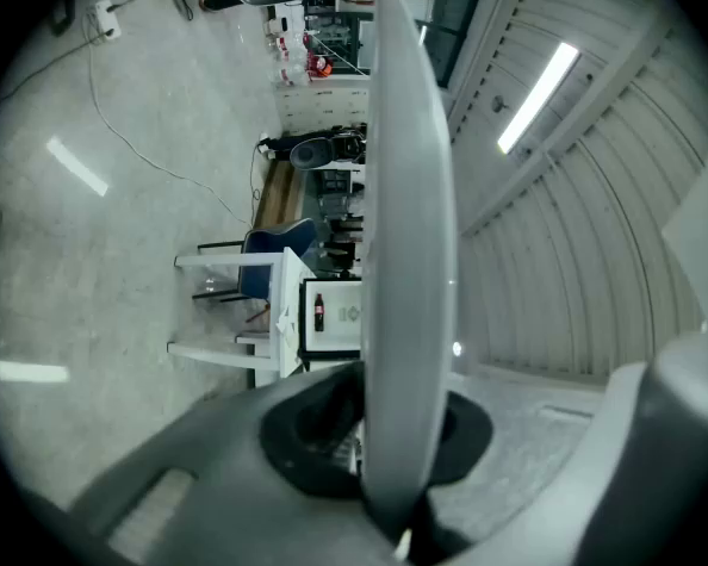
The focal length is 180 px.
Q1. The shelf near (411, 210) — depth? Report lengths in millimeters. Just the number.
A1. 50

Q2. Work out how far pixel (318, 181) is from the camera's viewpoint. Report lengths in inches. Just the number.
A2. 161.3

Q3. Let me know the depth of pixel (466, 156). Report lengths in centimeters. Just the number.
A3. 247.0

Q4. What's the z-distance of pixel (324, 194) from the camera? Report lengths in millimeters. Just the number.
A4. 4194

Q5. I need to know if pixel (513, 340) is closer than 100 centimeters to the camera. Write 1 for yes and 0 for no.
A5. 0

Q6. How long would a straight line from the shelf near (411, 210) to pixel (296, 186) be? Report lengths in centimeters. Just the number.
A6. 328.7

